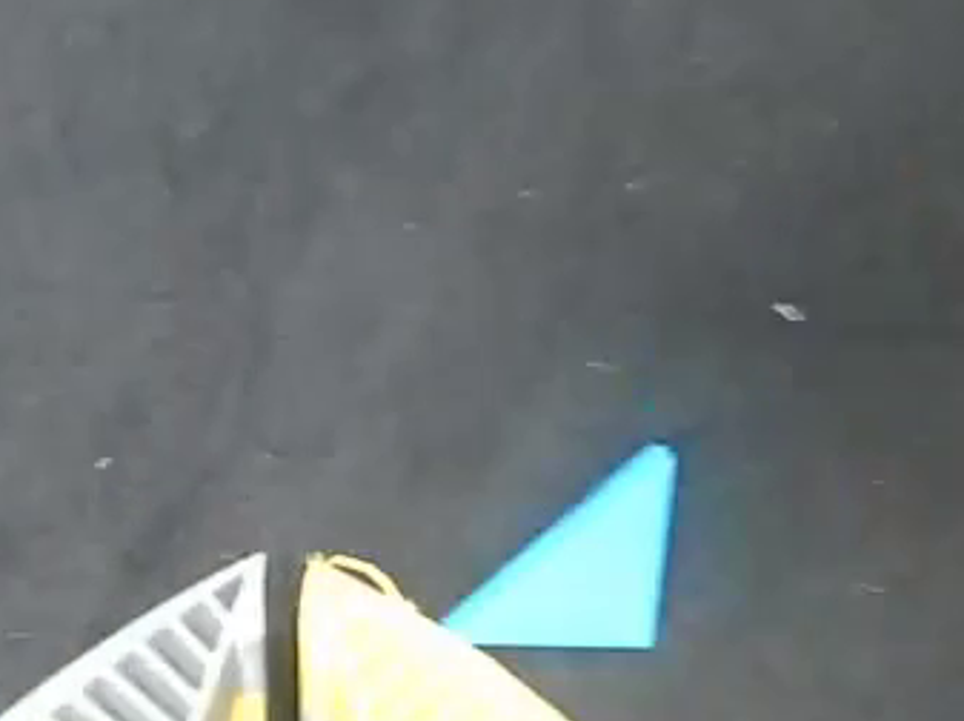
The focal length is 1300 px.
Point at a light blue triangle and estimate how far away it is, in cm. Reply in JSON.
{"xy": [582, 562], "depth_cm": 20.6}
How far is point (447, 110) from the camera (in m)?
0.194
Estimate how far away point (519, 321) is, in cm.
20.3
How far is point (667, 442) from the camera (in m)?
0.209
